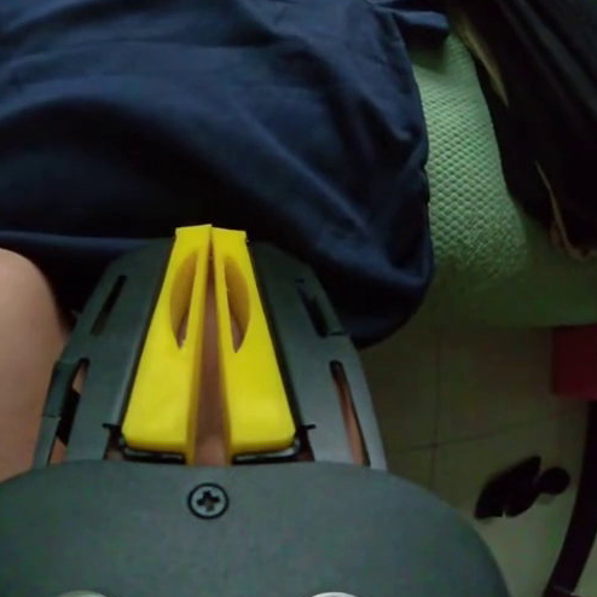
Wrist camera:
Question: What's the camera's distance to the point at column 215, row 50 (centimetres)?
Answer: Looking through the camera, the point at column 215, row 50 is about 21.4 centimeters away.

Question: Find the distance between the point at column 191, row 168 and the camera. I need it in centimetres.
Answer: The point at column 191, row 168 is at a depth of 19.8 centimeters.

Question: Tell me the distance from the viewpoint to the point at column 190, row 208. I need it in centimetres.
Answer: In this image, the depth of the point at column 190, row 208 is roughly 20.6 centimeters.

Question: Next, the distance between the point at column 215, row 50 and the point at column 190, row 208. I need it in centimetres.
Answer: Taking depth into account, the point at column 215, row 50 and the point at column 190, row 208 are 13.8 centimeters apart.

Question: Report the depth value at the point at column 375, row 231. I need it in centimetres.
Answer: The distance between the lens and the point at column 375, row 231 is 22.4 centimeters.

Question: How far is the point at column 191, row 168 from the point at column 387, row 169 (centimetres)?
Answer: The straight-line distance between the point at column 191, row 168 and the point at column 387, row 169 is 13.4 centimeters.

